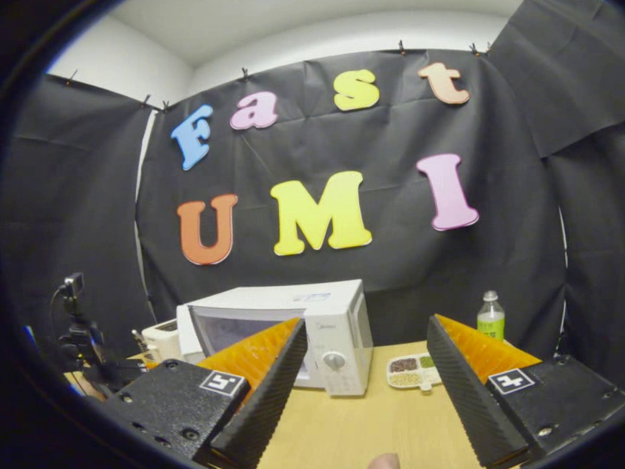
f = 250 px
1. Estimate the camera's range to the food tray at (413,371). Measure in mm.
465 millimeters
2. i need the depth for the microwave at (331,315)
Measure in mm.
415 millimeters
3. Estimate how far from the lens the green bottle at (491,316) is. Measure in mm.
395 millimeters
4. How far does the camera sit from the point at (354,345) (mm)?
421 millimeters
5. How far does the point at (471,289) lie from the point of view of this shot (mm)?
711 millimeters
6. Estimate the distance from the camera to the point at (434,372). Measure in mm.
435 millimeters
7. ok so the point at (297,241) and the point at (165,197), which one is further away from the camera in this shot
the point at (165,197)
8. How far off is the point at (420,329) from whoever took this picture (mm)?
739 millimeters
